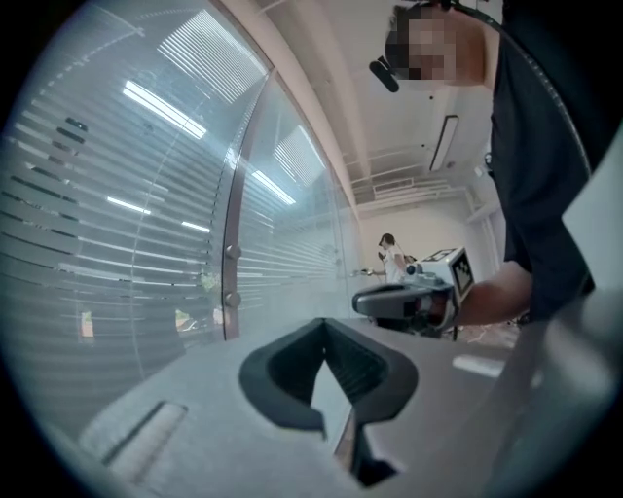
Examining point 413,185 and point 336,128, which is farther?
point 413,185

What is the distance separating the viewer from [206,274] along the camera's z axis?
9.56 inches

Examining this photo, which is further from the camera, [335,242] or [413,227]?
[413,227]

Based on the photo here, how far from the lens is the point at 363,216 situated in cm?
363.7

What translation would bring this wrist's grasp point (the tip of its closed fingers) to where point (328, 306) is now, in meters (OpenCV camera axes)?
(0.069, 0.291, 0.702)

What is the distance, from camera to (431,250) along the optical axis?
2.778 metres

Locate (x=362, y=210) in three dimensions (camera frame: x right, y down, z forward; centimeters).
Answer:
(117.2, -91.8, 349.0)

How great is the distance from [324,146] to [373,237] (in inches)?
102.13

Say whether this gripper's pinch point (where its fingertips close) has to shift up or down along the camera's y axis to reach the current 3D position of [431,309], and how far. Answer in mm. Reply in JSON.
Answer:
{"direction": "down", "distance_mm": 31}

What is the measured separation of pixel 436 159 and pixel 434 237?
1766mm

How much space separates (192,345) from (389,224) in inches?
150.00

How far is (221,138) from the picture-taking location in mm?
293

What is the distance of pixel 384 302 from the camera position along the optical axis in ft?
0.512

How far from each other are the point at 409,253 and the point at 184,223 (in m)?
3.637

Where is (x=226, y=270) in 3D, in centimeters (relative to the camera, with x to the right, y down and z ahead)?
(-18.3, 4.8, 27.4)

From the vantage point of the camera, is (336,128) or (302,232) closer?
(302,232)

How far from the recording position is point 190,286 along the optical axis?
0.685 ft

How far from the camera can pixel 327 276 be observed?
0.868m

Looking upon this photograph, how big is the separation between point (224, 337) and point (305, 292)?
37.9cm

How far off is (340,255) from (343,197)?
1004 millimetres

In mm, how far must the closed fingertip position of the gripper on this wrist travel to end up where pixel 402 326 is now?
149

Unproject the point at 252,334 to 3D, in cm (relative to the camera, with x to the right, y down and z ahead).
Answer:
(-15.2, 21.1, 31.1)

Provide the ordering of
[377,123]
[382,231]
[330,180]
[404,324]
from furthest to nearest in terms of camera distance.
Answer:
[382,231]
[377,123]
[330,180]
[404,324]

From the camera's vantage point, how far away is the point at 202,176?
25.2 cm

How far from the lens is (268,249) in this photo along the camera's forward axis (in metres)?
0.426

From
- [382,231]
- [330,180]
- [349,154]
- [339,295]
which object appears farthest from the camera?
[382,231]

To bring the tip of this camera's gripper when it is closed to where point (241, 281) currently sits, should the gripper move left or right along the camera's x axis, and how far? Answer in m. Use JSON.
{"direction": "left", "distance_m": 0.178}
